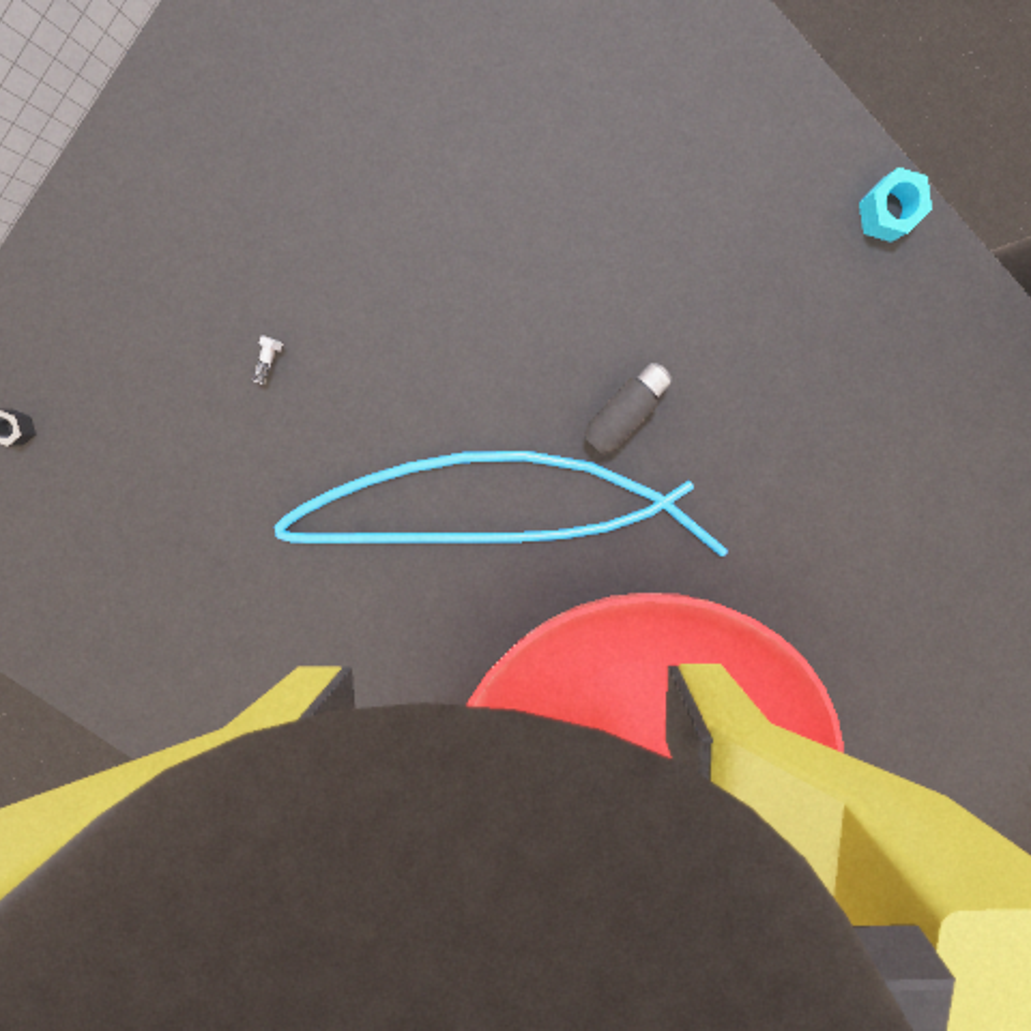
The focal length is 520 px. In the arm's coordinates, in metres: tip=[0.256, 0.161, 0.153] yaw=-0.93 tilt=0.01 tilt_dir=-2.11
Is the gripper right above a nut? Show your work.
Nut: pixel (909, 200)
Spot straight below the gripper: (538, 523)
Gap right in the image ≈ 0.182 m
Gap up in the image ≈ 0.164 m
Image right, in the arm's axes = (cos(yaw), sin(yaw)) = (cos(-0.93), sin(-0.93)) = (0.598, -0.802)
Image up, in the arm's axes = (-sin(yaw), cos(yaw)) = (0.802, 0.598)
Move = gap right · image right + gap up · image up = 0.182 · (0.598, -0.802) + 0.164 · (0.802, 0.598) = (0.240, -0.048) m
Target = tip + move = (0.256, 0.161) + (0.240, -0.048) = (0.496, 0.113) m
Distance to move = √(0.240² + (-0.048)²) = 0.245 m
Lined up (within 0.02 m)? 0.245 ≥ 0.02, so no
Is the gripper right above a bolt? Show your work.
Bolt: pixel (265, 357)
Spot straight below the gripper: (538, 523)
Gap right in the image ≈ -0.137 m
Gap up in the image ≈ 0.086 m
Image right, in the arm's axes = (cos(yaw), sin(yaw)) = (cos(-0.93), sin(-0.93)) = (0.598, -0.802)
Image up, in the arm's axes = (-sin(yaw), cos(yaw)) = (0.802, 0.598)
Move = gap right · image right + gap up · image up = -0.137 · (0.598, -0.802) + 0.086 · (0.802, 0.598) = (-0.013, 0.161) m
Target = tip + move = (0.256, 0.161) + (-0.013, 0.161) = (0.243, 0.322) m
Distance to move = √((-0.013)² + 0.161²) = 0.162 m
Lined up (within 0.02 m)? 0.162 ≥ 0.02, so no
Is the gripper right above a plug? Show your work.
Plug: pixel (628, 409)
Spot straight below the gripper: (538, 523)
Gap right in the image ≈ 0.045 m
Gap up in the image ≈ 0.062 m
Image right, in the arm's axes = (cos(yaw), sin(yaw)) = (cos(-0.93), sin(-0.93)) = (0.598, -0.802)
Image up, in the arm's axes = (-sin(yaw), cos(yaw)) = (0.802, 0.598)
Move = gap right · image right + gap up · image up = 0.045 · (0.598, -0.802) + 0.062 · (0.802, 0.598) = (0.077, 0.001) m
Target = tip + move = (0.256, 0.161) + (0.077, 0.001) = (0.333, 0.162) m
Distance to move = √(0.077² + 0.001²) = 0.077 m
Lined up (within 0.02 m)? 0.077 ≥ 0.02, so no
